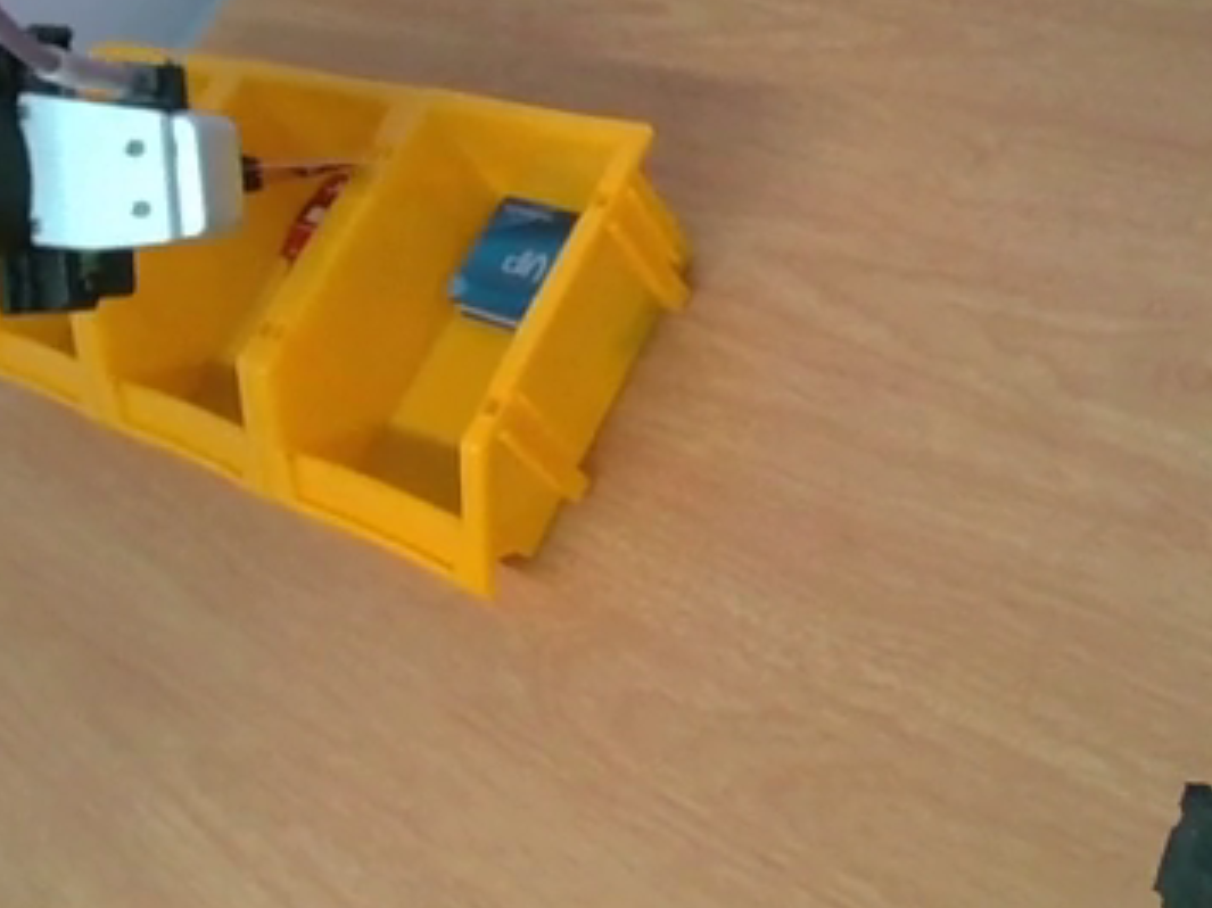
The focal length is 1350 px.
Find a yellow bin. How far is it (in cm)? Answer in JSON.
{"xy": [326, 377], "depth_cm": 55.3}
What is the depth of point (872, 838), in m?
0.418
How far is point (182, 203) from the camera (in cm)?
44.3
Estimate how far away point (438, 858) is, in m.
0.482
